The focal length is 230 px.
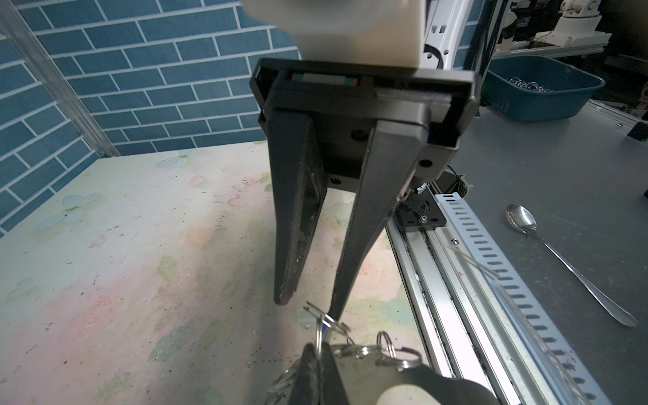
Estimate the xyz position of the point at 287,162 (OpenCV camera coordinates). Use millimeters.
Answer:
(-12, -24, 100)

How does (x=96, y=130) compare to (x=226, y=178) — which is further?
(x=96, y=130)

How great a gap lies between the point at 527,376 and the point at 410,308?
11.1 cm

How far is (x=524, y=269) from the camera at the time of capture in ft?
0.934

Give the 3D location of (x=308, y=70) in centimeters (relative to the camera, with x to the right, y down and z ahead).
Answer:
(-0.3, -6.6, 10.6)

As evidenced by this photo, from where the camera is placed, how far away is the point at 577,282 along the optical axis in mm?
268

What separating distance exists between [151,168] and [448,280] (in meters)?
0.661

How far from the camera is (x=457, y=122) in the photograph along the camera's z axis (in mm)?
97

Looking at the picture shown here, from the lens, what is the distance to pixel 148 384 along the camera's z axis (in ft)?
0.786

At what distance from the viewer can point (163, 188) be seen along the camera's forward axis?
0.494 meters

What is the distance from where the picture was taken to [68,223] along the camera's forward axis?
0.446 m

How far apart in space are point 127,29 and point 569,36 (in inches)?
53.05

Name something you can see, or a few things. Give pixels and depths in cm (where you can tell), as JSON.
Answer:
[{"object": "spoon", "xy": [561, 259], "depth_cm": 28.6}, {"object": "blue bin", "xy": [540, 91]}]

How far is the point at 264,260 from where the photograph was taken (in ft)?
1.095

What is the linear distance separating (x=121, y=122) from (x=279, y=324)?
2.352 ft

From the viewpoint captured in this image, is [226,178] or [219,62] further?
[219,62]

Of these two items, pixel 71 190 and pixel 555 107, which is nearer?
pixel 555 107

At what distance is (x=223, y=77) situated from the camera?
22.21 inches
